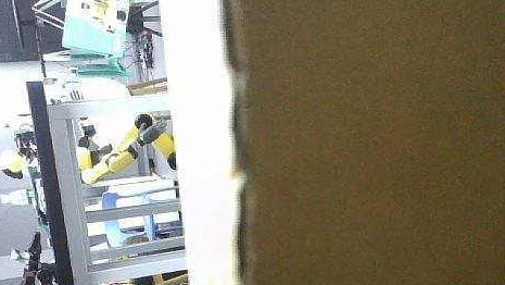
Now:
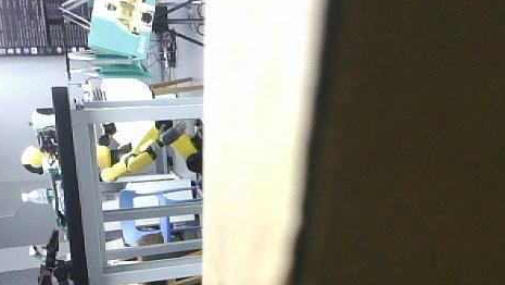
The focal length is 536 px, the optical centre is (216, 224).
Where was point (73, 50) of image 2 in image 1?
[48, 51]
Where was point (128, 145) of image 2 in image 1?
[109, 146]
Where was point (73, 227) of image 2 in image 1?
[55, 227]
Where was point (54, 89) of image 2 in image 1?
[30, 84]
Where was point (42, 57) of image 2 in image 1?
[17, 62]
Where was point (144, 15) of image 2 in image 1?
[119, 13]
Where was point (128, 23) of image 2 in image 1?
[103, 21]
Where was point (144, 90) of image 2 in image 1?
[123, 90]
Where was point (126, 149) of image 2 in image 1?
[107, 150]
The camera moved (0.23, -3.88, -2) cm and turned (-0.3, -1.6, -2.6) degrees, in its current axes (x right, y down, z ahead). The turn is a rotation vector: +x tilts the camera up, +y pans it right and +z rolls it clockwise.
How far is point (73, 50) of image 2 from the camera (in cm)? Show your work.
In image 1: (48, 51)
Lens distortion: small
With the camera's turn undone = (48, 51) rotated by (0.3, 1.6, 2.6) degrees = (72, 42)
Parallax in y = 42 - 50 = -8 px, too small to triangulate
Depth ~ 337.8 cm
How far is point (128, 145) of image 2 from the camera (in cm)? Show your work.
In image 1: (109, 146)
Lens distortion: small
With the camera's turn undone = (109, 146) rotated by (0.3, 1.6, 2.6) degrees = (128, 139)
Parallax in y = 139 - 145 = -6 px, too small to triangulate
Depth ~ 348.5 cm
